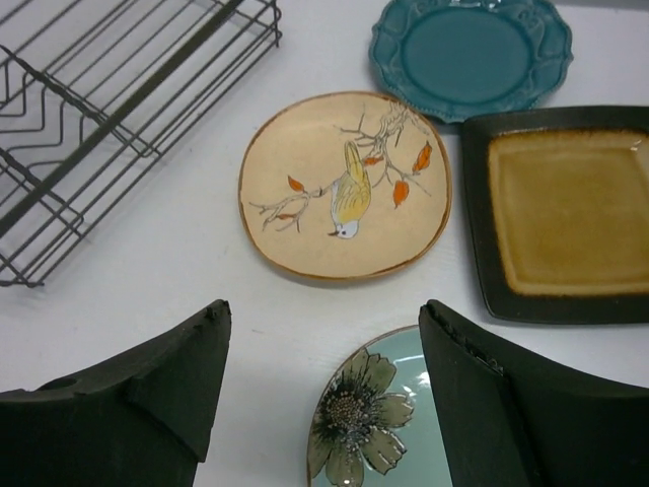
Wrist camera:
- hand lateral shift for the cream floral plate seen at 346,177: 2.1 cm right.
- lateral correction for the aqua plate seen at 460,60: 14.6 cm right.
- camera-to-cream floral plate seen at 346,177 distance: 39.1 cm.
